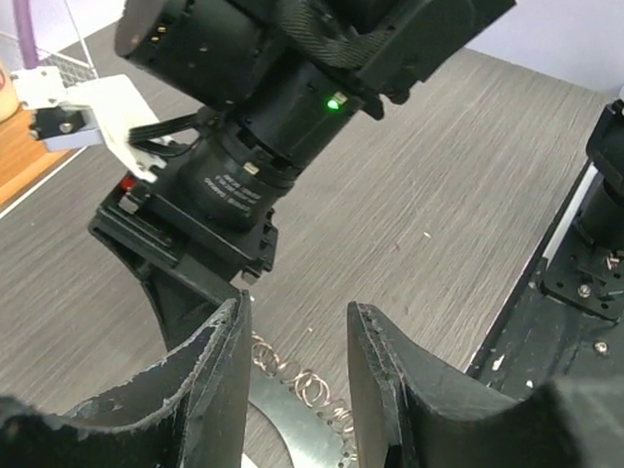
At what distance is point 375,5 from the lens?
0.692 ft

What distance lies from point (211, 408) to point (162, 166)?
0.738ft

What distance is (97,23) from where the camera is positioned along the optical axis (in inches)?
30.90

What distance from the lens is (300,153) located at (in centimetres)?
26.2

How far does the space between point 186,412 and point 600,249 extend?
1.614 ft

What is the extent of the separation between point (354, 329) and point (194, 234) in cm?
16.5

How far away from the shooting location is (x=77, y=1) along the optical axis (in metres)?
0.749

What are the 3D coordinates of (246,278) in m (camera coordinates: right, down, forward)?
(-0.038, 0.026, 0.294)

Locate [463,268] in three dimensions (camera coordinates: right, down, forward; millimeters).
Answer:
(144, 33, 473)

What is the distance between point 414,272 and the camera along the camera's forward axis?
0.471 meters

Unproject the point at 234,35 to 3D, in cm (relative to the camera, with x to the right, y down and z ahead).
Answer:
(-3.2, -8.3, 21.2)

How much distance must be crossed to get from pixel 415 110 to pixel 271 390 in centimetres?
40.3

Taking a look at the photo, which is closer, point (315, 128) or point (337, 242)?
point (315, 128)

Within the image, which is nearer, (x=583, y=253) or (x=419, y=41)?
(x=419, y=41)

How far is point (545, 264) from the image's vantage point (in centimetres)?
47.3

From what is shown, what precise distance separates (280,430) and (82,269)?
0.248 m

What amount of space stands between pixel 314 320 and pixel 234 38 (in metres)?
0.277

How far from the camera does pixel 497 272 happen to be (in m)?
0.470

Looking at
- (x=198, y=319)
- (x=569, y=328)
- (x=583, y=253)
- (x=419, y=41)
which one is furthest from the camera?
(x=583, y=253)

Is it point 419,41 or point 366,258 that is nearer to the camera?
point 419,41

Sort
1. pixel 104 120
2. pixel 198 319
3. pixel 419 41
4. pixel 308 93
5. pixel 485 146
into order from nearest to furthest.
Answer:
1. pixel 419 41
2. pixel 308 93
3. pixel 104 120
4. pixel 198 319
5. pixel 485 146

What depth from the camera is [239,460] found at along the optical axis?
123mm

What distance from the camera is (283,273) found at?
47.1 cm
